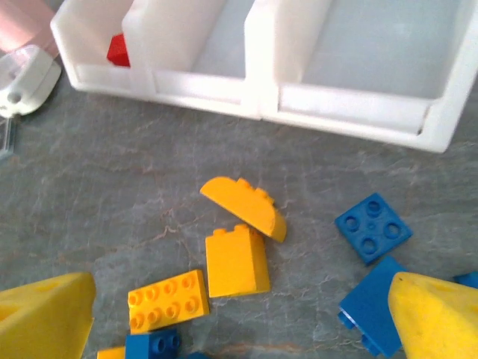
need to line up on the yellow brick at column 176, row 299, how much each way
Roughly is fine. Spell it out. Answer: left: five centimetres, down: ten centimetres
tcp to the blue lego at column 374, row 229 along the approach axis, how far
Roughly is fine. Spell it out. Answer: seven centimetres
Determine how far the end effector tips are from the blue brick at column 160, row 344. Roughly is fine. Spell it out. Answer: fourteen centimetres
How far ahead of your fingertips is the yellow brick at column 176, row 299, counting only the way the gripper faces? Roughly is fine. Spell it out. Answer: eight centimetres
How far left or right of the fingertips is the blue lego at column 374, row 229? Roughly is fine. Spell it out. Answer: right: eight centimetres
